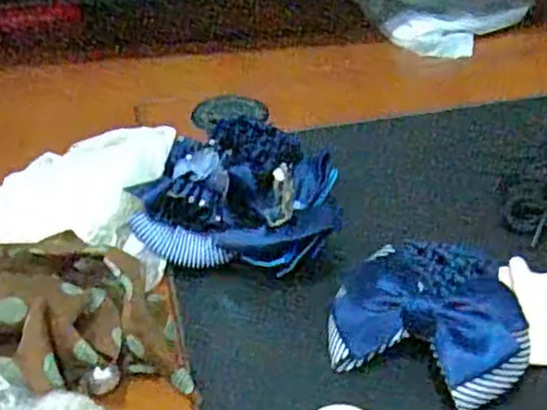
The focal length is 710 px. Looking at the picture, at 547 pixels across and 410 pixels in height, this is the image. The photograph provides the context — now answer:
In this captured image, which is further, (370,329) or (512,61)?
(512,61)

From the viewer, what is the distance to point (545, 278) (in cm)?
41.4

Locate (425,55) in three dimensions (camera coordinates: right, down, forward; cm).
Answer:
(14.8, -14.4, 69.2)

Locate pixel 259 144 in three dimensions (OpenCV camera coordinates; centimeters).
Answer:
(-0.8, -3.9, 47.8)

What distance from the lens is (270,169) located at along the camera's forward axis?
47.3 centimetres

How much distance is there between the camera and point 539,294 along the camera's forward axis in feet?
1.33

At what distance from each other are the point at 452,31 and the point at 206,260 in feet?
1.33

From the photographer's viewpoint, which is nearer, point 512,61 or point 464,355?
point 464,355

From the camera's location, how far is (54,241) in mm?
396

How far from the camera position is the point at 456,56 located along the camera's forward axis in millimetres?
686

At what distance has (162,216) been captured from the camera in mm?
431

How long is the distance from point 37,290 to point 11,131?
1.218 feet

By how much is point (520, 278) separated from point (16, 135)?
48.3 cm

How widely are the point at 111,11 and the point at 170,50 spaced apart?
7.0 cm

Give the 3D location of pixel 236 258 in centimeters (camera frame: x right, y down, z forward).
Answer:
(-2.2, 3.3, 43.1)

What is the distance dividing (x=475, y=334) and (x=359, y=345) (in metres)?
0.06

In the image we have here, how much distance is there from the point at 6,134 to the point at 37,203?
0.652ft

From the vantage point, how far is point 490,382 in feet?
1.09

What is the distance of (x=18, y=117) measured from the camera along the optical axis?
0.69 meters

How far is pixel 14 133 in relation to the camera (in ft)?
2.25
